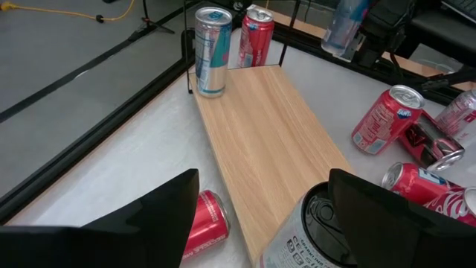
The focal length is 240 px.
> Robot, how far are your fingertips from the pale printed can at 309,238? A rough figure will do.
6 cm in a straight line.
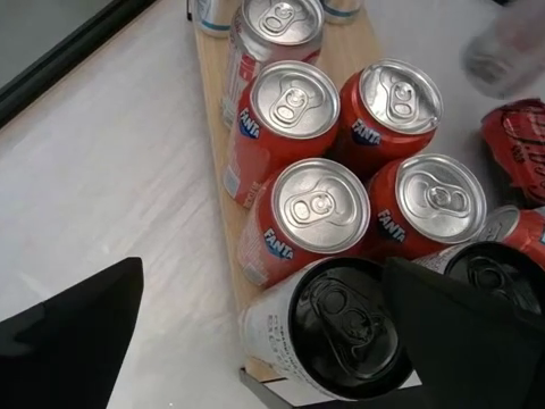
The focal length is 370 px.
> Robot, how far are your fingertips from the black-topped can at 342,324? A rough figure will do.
6 cm in a straight line.
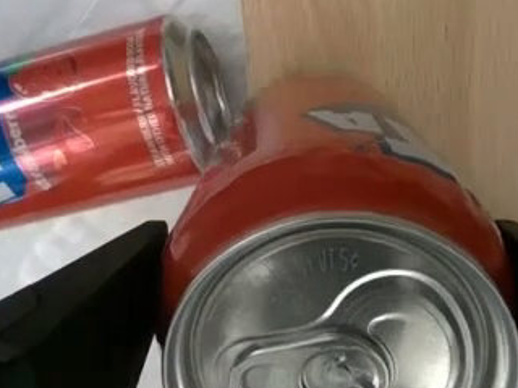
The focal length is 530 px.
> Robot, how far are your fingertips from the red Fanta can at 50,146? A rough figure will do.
11 cm in a straight line.
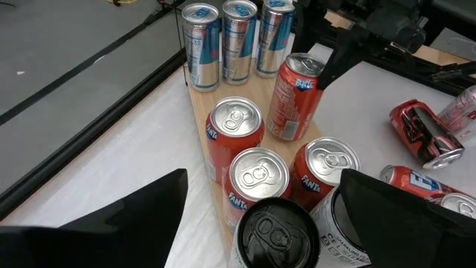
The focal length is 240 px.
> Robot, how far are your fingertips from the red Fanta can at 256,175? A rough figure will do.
11 cm in a straight line.
